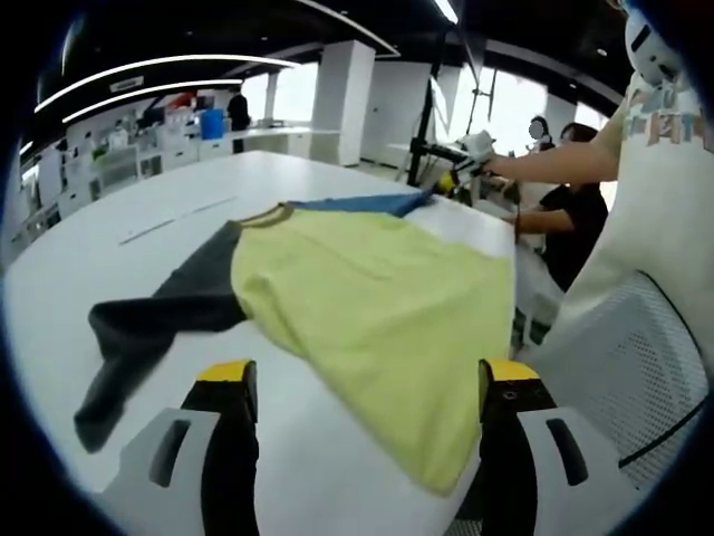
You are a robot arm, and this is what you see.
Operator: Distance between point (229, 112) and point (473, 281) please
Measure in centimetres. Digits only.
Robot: 481.3
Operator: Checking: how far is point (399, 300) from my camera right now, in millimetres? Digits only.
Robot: 257
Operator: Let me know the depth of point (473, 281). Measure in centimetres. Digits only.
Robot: 30.8
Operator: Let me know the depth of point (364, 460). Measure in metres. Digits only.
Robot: 0.119
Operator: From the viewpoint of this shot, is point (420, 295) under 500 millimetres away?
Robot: Yes.
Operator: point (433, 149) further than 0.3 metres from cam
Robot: Yes.
